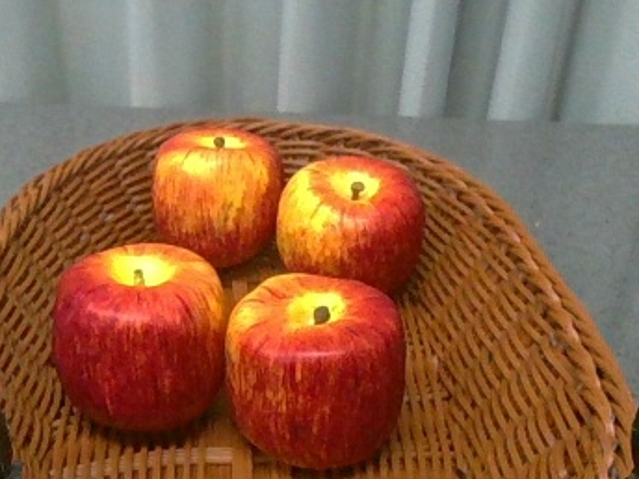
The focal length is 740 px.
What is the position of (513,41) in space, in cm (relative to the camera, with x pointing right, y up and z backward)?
(16.4, 16.9, -65.8)

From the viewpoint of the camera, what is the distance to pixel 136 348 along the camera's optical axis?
247 mm

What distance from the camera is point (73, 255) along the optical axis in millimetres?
357

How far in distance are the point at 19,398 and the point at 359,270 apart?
0.503 feet

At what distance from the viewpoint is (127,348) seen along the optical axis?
9.72 inches

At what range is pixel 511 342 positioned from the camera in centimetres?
30.0

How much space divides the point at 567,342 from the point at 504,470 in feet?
0.166

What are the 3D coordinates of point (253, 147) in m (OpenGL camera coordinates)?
(-0.034, 0.046, -0.373)

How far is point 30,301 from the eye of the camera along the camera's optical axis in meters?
0.312

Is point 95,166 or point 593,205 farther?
point 593,205

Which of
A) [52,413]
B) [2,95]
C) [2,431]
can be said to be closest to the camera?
[2,431]

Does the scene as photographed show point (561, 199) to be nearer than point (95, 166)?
No

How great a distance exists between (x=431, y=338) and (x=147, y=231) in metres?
0.164

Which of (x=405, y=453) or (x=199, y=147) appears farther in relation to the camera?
(x=199, y=147)

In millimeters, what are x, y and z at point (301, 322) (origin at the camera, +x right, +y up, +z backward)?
(-6, -29, -256)

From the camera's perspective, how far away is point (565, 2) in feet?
2.136

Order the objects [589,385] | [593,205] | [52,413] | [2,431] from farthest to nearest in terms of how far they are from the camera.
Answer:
[593,205] → [52,413] → [589,385] → [2,431]

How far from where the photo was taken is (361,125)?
66.2cm

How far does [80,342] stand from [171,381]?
0.113 ft

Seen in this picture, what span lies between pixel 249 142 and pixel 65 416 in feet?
0.539

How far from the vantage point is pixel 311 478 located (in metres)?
0.271

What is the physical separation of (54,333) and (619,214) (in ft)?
1.311

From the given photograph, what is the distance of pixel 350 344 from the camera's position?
9.86 inches
